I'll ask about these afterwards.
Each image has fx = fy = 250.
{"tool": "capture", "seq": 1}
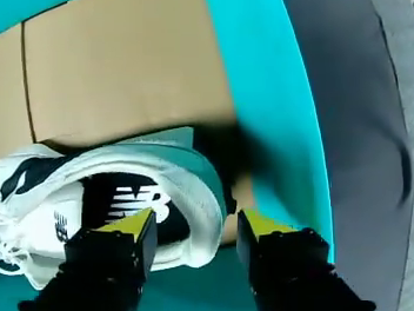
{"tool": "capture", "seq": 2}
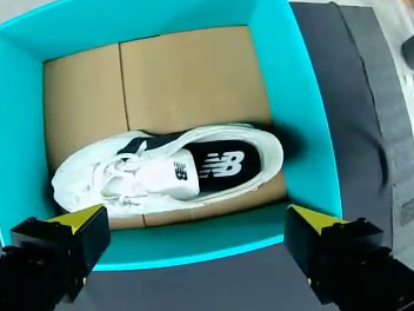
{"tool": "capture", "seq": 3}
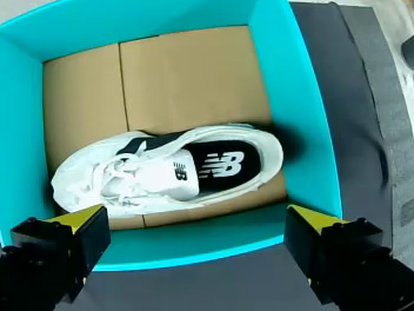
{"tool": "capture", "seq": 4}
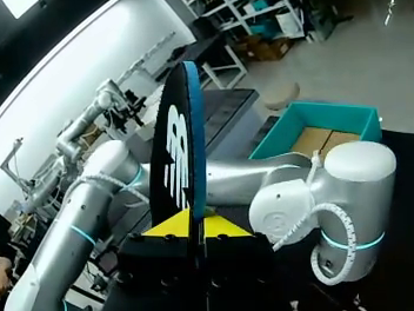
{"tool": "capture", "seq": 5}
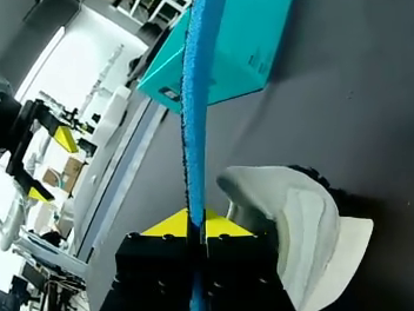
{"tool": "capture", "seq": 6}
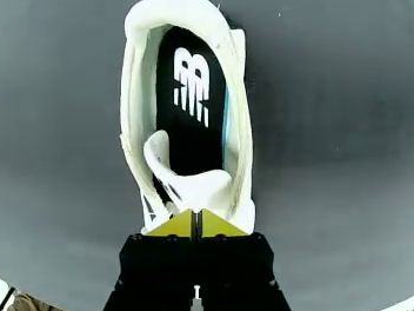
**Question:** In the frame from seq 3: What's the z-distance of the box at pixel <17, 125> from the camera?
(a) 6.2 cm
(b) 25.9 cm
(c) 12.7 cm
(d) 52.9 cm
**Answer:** b

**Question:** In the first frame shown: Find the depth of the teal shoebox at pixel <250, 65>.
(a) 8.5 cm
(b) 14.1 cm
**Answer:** b

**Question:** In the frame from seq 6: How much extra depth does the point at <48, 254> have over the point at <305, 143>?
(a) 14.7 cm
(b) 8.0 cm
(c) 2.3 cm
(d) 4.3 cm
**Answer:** b

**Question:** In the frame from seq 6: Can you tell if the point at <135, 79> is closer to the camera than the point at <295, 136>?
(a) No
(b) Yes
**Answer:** b

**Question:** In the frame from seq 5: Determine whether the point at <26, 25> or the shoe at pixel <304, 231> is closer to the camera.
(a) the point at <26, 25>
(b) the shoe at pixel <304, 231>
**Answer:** b

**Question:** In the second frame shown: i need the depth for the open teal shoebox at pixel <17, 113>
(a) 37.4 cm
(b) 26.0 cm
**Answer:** b

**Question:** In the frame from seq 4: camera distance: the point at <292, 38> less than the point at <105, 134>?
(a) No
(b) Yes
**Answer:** b

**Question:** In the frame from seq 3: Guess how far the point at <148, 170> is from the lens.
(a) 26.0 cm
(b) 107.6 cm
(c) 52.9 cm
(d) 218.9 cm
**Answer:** a

